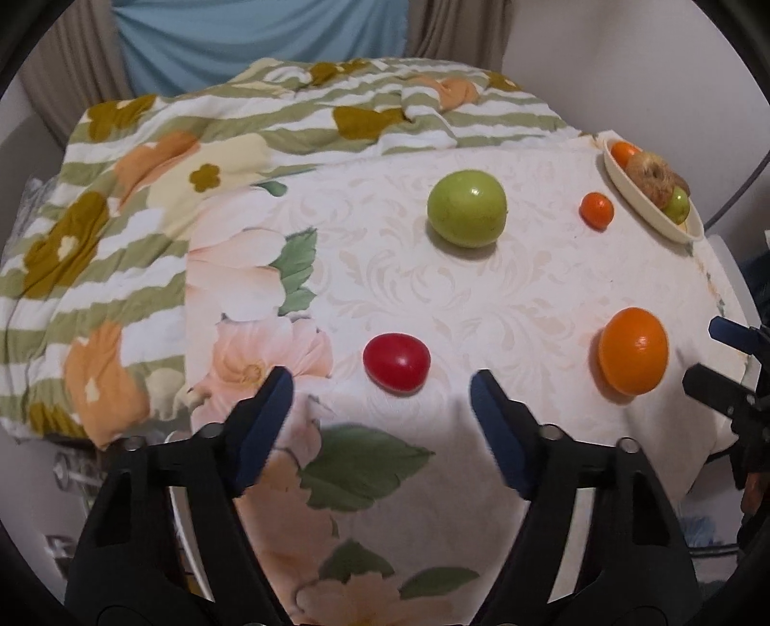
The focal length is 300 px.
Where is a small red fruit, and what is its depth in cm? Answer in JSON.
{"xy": [396, 361], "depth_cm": 14.3}
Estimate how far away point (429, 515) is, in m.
0.123
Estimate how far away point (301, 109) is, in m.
0.590
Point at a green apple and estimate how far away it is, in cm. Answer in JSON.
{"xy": [467, 208], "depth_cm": 17.2}
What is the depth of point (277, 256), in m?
0.199
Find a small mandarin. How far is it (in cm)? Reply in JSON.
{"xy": [596, 210], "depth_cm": 21.6}
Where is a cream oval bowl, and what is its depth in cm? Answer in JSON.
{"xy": [626, 186], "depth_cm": 24.2}
